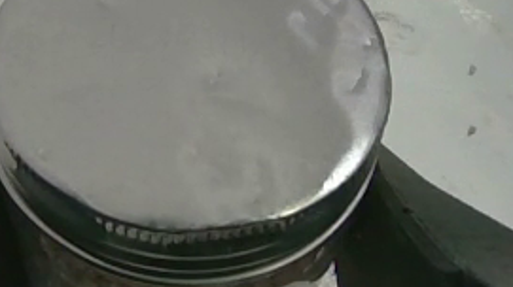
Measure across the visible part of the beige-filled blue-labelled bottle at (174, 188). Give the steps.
Actual span: about 5.1 cm
Endpoints: (21, 234), (383, 128)
Apparent span = sqrt((383 - 21)^2 + (234 - 128)^2) = 377 px
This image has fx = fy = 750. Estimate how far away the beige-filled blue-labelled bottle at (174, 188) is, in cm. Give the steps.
Depth = focal length * actual span / apparent span = 750 * 5.1 / 377 = 10.1 cm
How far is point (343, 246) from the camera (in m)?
0.13
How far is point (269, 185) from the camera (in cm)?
9.3
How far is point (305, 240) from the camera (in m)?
0.10
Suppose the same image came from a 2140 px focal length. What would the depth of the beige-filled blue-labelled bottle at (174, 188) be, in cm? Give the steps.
Depth = focal length * actual span / apparent span = 2140 * 5.1 / 377 = 28.9 cm
